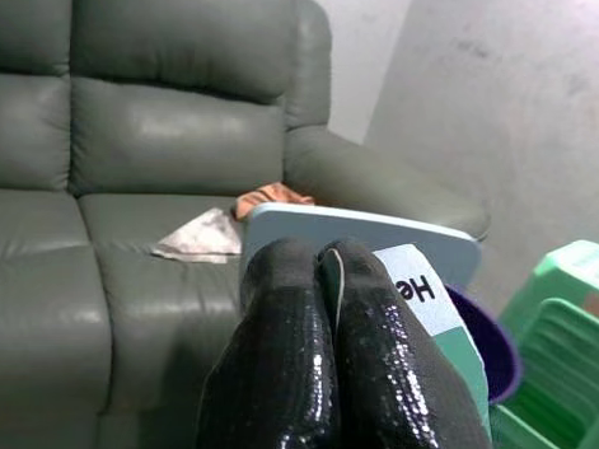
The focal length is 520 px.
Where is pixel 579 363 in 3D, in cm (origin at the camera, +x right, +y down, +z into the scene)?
(48.6, 24.2, 91.3)

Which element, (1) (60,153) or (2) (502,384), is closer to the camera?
(2) (502,384)

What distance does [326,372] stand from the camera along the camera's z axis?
0.063 meters

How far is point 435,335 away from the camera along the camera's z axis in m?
0.106

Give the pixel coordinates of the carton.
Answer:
(417, 302)

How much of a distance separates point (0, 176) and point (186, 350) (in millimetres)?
529

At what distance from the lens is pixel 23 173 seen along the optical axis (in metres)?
0.982

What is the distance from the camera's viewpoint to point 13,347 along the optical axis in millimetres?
649

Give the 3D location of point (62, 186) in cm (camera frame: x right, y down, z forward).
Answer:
(-49.1, -7.9, 104.5)

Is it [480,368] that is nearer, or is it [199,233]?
[480,368]

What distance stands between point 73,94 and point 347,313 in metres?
1.136

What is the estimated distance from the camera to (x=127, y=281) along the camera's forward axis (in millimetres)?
787

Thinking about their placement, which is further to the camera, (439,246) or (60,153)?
(60,153)

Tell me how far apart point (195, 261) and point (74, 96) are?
0.464 metres

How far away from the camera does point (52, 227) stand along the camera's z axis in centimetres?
87.7

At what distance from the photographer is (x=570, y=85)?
4.161 ft

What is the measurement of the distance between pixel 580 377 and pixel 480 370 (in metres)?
0.956

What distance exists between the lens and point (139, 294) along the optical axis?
0.769m
